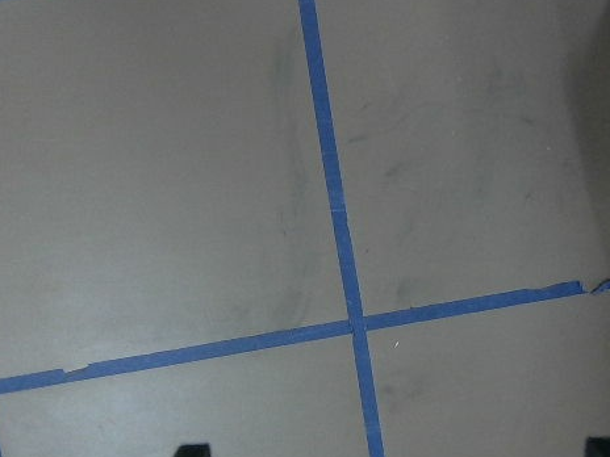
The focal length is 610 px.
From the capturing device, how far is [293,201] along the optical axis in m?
0.388

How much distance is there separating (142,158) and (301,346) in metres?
0.155

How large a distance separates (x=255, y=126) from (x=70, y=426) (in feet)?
0.745

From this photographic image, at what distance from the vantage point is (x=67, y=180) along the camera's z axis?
38.6cm

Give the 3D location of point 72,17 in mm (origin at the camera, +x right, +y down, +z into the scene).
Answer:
(-138, -126, 375)

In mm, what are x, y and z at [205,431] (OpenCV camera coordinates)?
(-65, 133, 404)

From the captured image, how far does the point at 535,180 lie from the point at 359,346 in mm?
158

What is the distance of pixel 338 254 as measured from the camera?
0.392m

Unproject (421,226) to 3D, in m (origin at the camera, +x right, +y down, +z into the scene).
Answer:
(0.075, -0.001, 0.390)

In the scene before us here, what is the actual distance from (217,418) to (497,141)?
256 mm

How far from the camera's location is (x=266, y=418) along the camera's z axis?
1.324ft

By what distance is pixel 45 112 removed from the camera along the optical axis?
1.250 feet

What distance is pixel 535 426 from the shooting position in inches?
15.94

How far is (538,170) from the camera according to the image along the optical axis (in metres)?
0.386

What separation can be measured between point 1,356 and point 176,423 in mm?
117

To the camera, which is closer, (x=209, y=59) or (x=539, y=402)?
(x=209, y=59)

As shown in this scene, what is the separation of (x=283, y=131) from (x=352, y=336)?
0.139 metres

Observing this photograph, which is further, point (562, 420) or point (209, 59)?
point (562, 420)

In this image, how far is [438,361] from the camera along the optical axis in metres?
0.400

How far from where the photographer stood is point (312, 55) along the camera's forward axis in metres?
0.378
